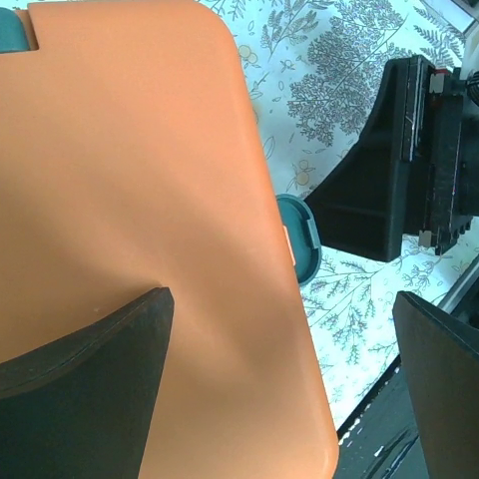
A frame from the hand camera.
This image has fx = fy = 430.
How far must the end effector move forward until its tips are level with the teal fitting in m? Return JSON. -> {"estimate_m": 0.068}
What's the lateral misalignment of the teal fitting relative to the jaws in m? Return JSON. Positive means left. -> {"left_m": -0.008}
